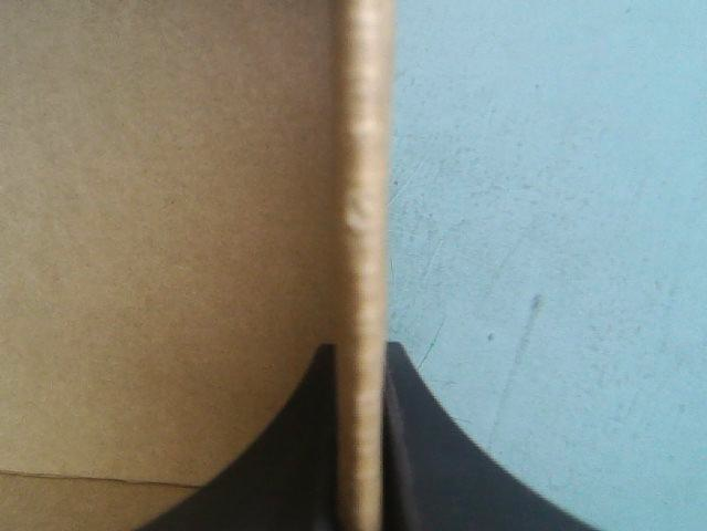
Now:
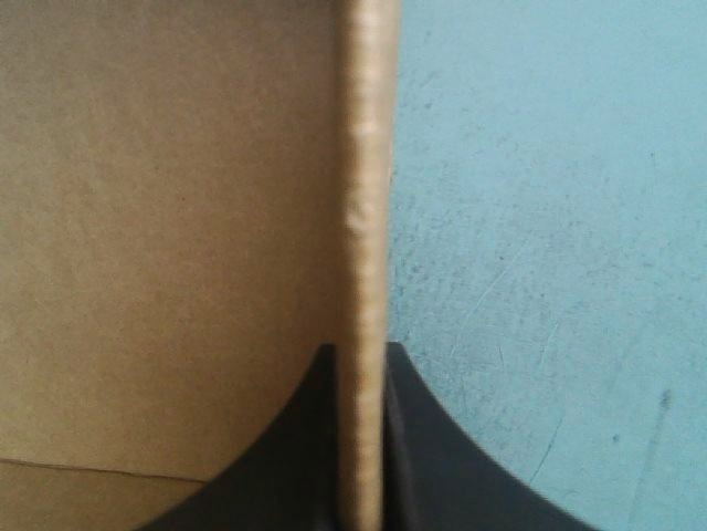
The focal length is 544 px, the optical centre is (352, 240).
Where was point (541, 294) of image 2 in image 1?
[430, 214]
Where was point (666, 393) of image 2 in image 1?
[537, 297]
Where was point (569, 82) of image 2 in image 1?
[463, 19]
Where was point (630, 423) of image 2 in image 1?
[503, 323]
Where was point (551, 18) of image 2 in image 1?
out of view
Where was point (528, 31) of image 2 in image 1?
out of view
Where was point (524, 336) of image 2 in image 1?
[413, 251]
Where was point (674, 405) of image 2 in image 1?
[543, 308]
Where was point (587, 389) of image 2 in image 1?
[467, 296]
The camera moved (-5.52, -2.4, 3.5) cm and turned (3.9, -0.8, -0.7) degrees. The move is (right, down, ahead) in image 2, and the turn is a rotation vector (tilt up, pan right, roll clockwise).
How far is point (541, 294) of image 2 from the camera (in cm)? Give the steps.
Same point in image 1: (430, 214)
Lens distortion: small
Without the rotation = (430, 214) rotated by (-3.9, 0.8, 0.7) degrees = (438, 252)
Disparity in x = 438 − 541 = -103 px
Pixels from centre = 438 − 352 = 86 px
Depth = (focal length × move right − pixels from centre × move ahead) ÷ disparity = (544 × (-5.52) − 86 × 3.5) ÷ (-103) = (-3002.88 − 301) ÷ (-103) = -3303.88 ÷ (-103) = 32.1 cm
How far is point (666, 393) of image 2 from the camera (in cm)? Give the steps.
Same point in image 1: (537, 297)
Lens distortion: small
Without the rotation = (537, 297) rotated by (-3.9, 0.8, 0.7) degrees = (546, 337)
Disparity in x = 546 − 666 = -120 px
Pixels from centre = 546 − 352 = 194 px
Depth = (focal length × move right − pixels from centre × move ahead) ÷ disparity = (544 × (-5.52) − 194 × 3.5) ÷ (-120) = (-3002.88 − 679) ÷ (-120) = -3681.88 ÷ (-120) = 30.7 cm
